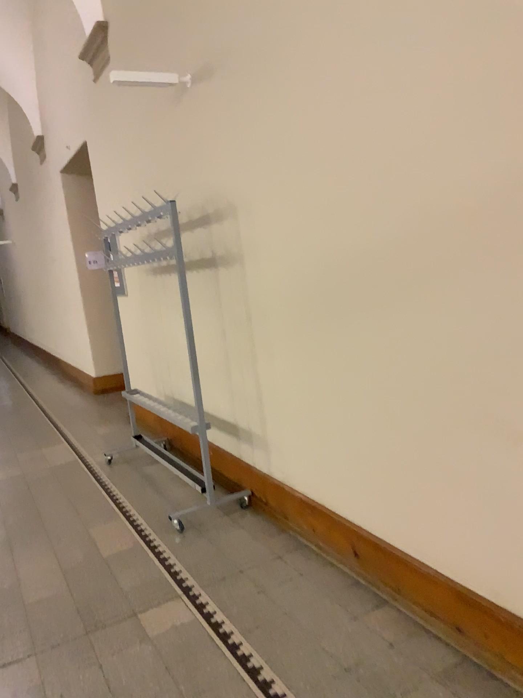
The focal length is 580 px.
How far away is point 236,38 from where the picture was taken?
8.74ft

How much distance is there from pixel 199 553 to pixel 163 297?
2082mm

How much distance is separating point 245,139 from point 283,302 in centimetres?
80

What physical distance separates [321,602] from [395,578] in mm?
311

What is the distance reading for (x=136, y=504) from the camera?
3.51 meters

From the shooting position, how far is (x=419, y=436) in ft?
6.66

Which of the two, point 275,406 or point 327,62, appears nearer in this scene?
point 327,62

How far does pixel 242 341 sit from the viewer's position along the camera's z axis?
321 centimetres

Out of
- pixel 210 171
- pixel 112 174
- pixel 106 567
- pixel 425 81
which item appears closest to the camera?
pixel 425 81

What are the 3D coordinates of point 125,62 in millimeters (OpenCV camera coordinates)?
(-926, -1910, 3980)

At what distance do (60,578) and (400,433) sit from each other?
1.78m

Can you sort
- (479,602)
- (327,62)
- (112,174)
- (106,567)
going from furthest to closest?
(112,174), (106,567), (327,62), (479,602)

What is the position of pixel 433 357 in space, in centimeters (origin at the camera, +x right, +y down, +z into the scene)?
(57, 5, 190)

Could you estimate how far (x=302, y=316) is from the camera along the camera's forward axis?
2.59 m

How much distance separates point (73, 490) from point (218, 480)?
1.04 metres

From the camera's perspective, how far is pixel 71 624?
93.6 inches

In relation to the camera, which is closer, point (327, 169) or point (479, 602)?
point (479, 602)

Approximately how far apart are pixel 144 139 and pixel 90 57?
1.16 meters

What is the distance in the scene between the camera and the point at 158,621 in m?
2.32

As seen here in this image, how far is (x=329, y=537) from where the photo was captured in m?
2.63

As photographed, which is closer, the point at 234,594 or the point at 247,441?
the point at 234,594

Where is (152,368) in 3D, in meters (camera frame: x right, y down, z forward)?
(-0.89, 0.22, 4.77)

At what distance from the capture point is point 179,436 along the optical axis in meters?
4.39
